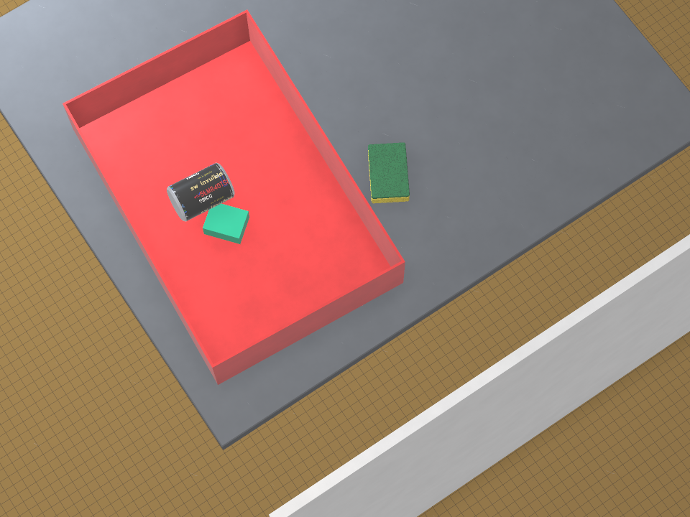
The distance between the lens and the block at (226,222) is 2.93 meters.
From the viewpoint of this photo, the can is 2.88 meters away.
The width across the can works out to 0.07 meters.
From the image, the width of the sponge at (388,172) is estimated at 0.07 meters.
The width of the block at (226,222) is 0.08 meters.
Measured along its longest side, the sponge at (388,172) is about 0.12 meters.
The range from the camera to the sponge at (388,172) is 2.97 meters.
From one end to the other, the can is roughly 0.12 meters.
